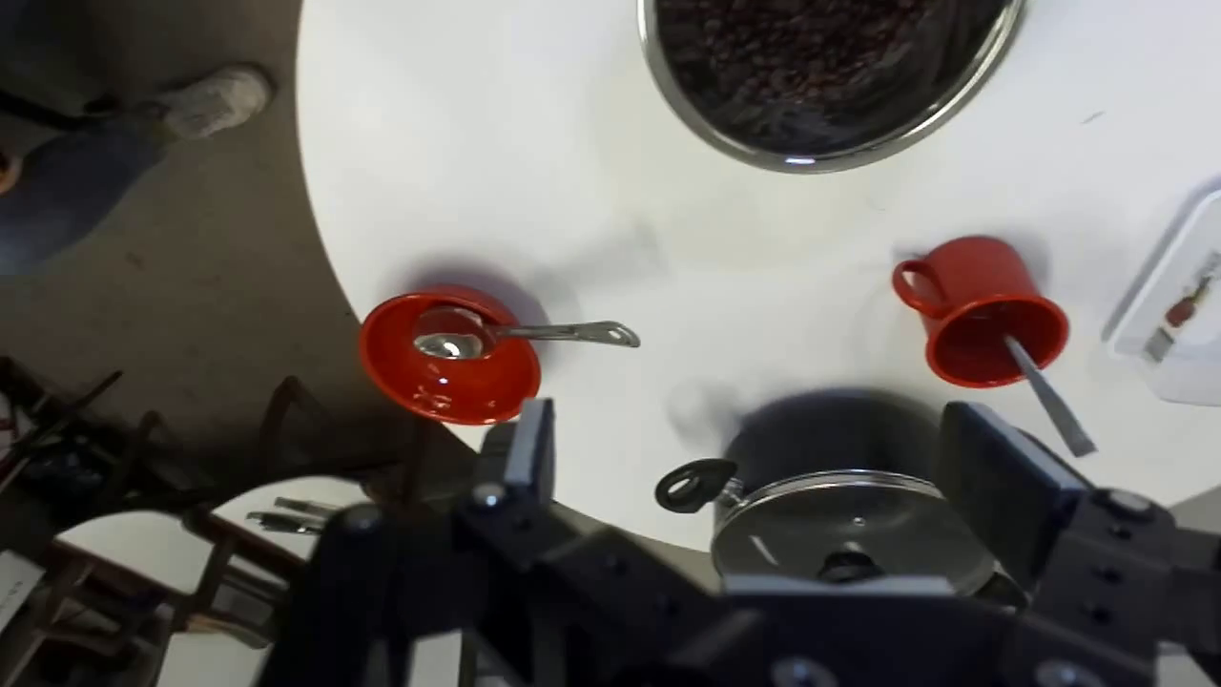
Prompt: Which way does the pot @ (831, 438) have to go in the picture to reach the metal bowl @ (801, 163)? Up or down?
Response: up

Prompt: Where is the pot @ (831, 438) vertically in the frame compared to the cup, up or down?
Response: down

